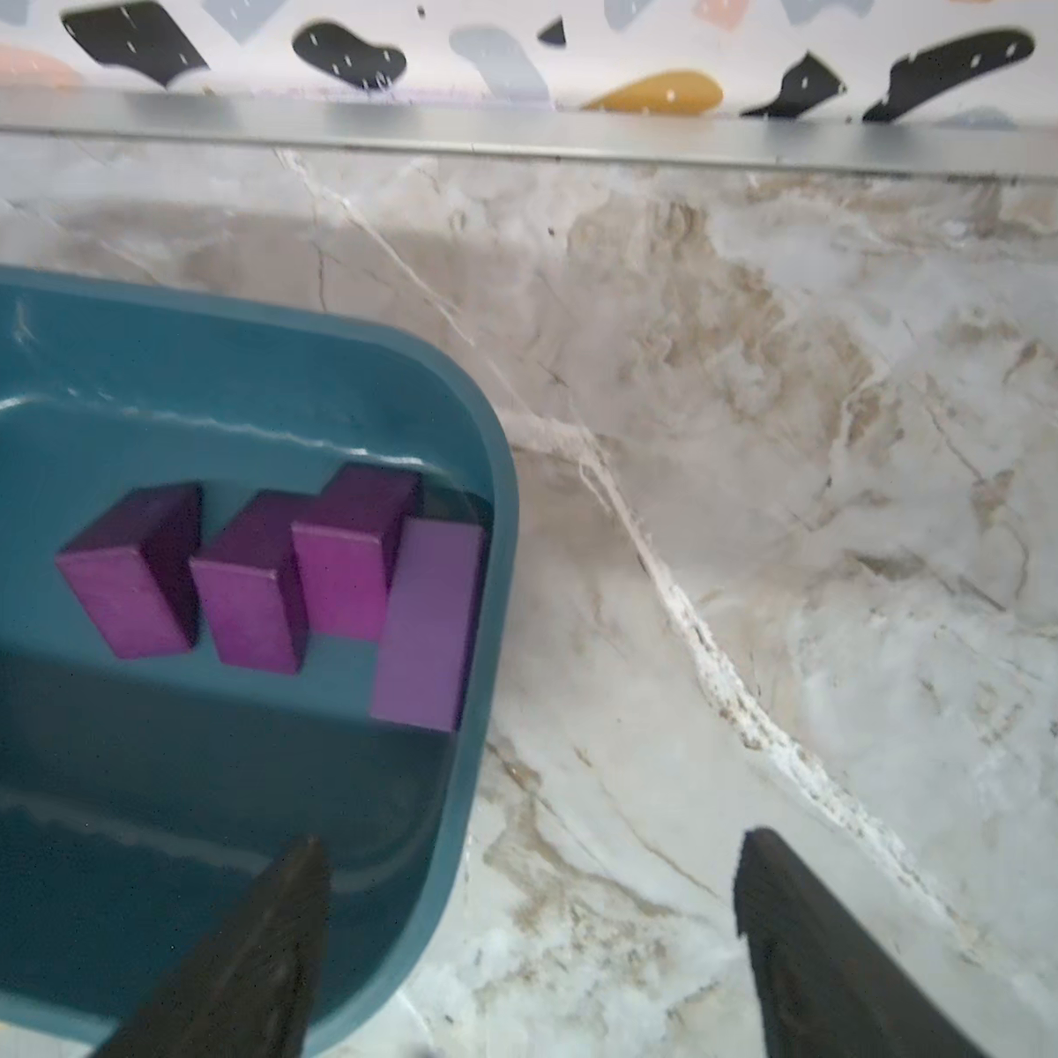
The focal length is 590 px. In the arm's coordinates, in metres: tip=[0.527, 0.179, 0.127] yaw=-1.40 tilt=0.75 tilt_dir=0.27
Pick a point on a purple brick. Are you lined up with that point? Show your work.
Purple brick: pixel (415, 692)
Where the gripper would land, going straight down: (567, 786)
Offset right in the image ≈ -0.046 m
Offset up in the image ≈ 0.026 m
Image right, in the arm's axes = (cos(yaw), sin(yaw)) = (cos(-1.40), sin(-1.40)) = (0.170, -0.985)
Image up, in the arm's axes = (-sin(yaw), cos(yaw)) = (0.985, 0.170)
Move = offset right × image right + offset up × image up = -0.046 × (0.170, -0.985) + 0.026 × (0.985, 0.170) = (0.018, 0.050) m
New position = tip + move = (0.527, 0.179) + (0.018, 0.050) = (0.545, 0.229) m
Distance to move = √(0.018² + 0.050²) = 0.053 m
Lined up (within 0.02 m)? 0.053 ≥ 0.02, so no
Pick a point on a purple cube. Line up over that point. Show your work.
Purple cube: pixel (121, 563)
Where the gripper would land, going straight down: (567, 786)
Offset right in the image ≈ -0.136 m
Offset up in the image ≈ 0.062 m
Image right, in the arm's axes = (cos(yaw), sin(yaw)) = (cos(-1.40), sin(-1.40)) = (0.170, -0.985)
Image up, in the arm's axes = (-sin(yaw), cos(yaw)) = (0.985, 0.170)
Move = offset right × image right + offset up × image up = -0.136 × (0.170, -0.985) + 0.062 × (0.985, 0.170) = (0.038, 0.144) m
New position = tip + move = (0.527, 0.179) + (0.038, 0.144) = (0.565, 0.323) m
Distance to move = √(0.038² + 0.144²) = 0.149 m
Lined up before moving (within 0.02 m)? 0.149 ≥ 0.02, so no
